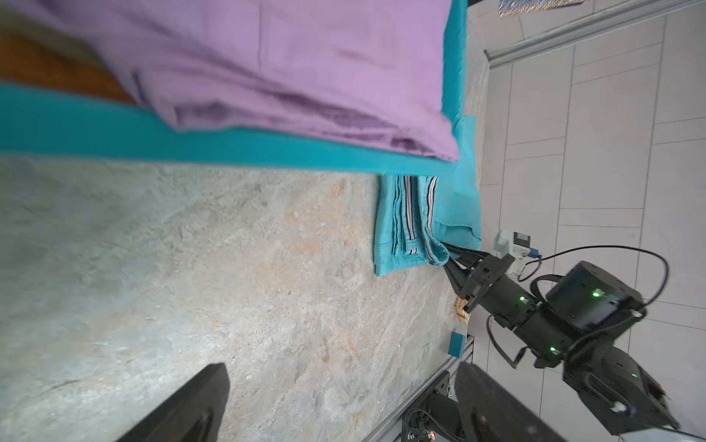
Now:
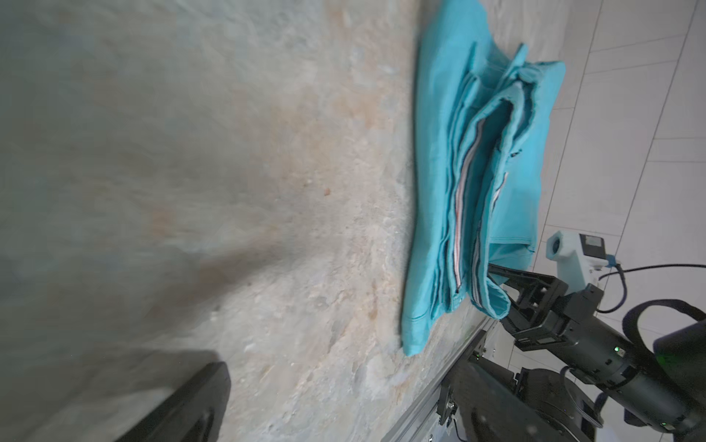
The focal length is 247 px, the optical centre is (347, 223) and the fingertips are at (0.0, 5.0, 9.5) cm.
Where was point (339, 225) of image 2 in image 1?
[298, 308]
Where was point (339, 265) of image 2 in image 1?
[299, 329]
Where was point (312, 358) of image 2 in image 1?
[284, 386]
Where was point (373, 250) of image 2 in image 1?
[322, 318]
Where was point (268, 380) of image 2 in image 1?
[258, 397]
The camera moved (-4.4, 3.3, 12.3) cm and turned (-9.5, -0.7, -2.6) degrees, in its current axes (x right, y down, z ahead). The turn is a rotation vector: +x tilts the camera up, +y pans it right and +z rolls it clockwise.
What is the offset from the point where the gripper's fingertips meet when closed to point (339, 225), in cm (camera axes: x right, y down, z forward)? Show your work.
Same point in image 1: (298, 308)
Lens distortion: small
Corrected for the turn = (298, 308) rotated by (9.5, 0.7, 2.6) degrees = (300, 262)
Disparity in x = 300 − 339 = -39 px
Pixels from centre = 300 − 347 = -47 px
Depth = (focal length × move right − pixels from centre × move ahead) / disparity = (247 × (-4.4) − (-47) × 12.3) / (-39) = (-1086.8 − (-578.1)) / (-39) = -508.7 / (-39) = 13.0 cm
Right of the camera = (x − centre x) × depth / focal length = (339 − 347) × 13.0 / 247 = -0.4 cm
Down from the camera = (y − centre y) × depth / focal length = (225 − 223) × 13.0 / 247 = 0.1 cm
From the fingertips = (right, down, depth) − fingertips = (-0.4, 0.1, 13.0) − (0.0, 5.0, 9.5) = (-0.4, -4.9, 3.5) cm
Between the fingers? no
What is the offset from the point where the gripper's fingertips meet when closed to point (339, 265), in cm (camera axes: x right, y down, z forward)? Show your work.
Same point in image 1: (299, 329)
Lens distortion: small
Corrected for the turn = (299, 329) rotated by (9.5, 0.7, 2.6) degrees = (301, 281)
Disparity in x = 301 − 339 = -38 px
Pixels from centre = 301 − 347 = -46 px
Depth = (focal length × move right − pixels from centre × move ahead) / disparity = (247 × (-4.4) − (-46) × 12.3) / (-38) = (-1086.8 − (-565.8)) / (-38) = -521 / (-38) = 13.7 cm
Right of the camera ≈ -0.5 cm
Down from the camera ≈ 2.1 cm
From the fingertips = (right, down, depth) − fingertips = (-0.5, 2.1, 13.7) − (0.0, 5.0, 9.5) = (-0.5, -2.9, 4.2) cm
Between the fingers? no
